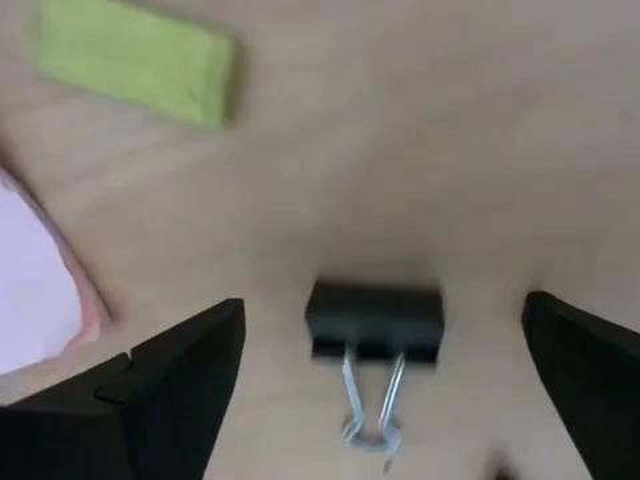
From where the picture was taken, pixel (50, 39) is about 80 millimetres away.
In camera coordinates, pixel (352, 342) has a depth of 97 millimetres.
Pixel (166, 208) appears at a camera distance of 93 millimetres.
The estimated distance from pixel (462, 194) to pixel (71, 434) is 71 millimetres.
